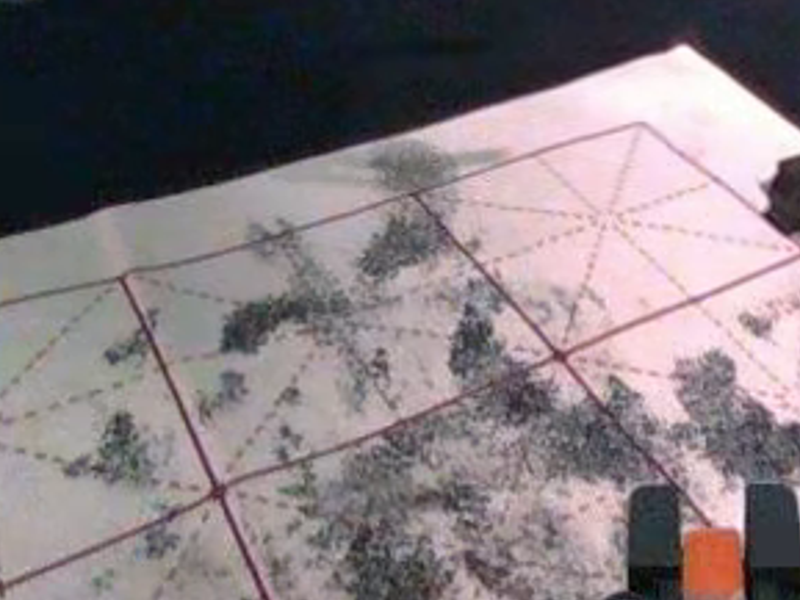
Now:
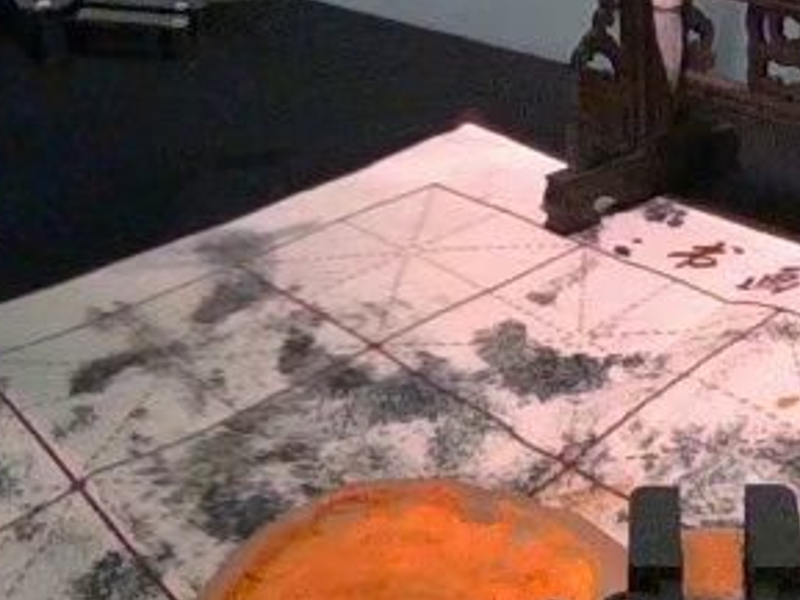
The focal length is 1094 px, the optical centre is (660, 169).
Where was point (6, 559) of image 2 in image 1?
[133, 581]
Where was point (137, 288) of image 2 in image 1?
[303, 206]
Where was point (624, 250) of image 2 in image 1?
out of view
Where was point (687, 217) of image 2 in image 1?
out of view
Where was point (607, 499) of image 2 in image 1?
out of view
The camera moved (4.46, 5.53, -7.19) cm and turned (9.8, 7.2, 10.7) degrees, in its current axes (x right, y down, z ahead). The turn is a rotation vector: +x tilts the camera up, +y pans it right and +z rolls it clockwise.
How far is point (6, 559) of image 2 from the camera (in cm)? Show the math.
In image 1: (133, 581)
Lens distortion: small
Without the rotation = (133, 581) rotated by (-9.8, -7.2, -10.7) degrees = (12, 977)
Disparity in y = 977 - 559 = 418 px
Pixels from centre = 977 - 169 = 808 px
Depth = (focal length × move down - pixels from centre × move ahead) / disparity = (1094 × 5.53 - 808 × (-7.19)) / 418 = (6049.82 - (-5809.52)) / 418 = 11859.34 / 418 = 28.4 cm
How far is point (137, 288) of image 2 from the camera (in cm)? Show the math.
In image 1: (303, 206)
Lens distortion: small
Without the rotation = (303, 206) rotated by (-9.8, -7.2, -10.7) degrees = (165, 488)
Disparity in y = 488 - 288 = 200 px
Pixels from centre = 488 - 169 = 319 px
Depth = (focal length × move down - pixels from centre × move ahead) / disparity = (1094 × 5.53 - 319 × (-7.19)) / 200 = (6049.82 - (-2293.61)) / 200 = 8343.43 / 200 = 41.7 cm
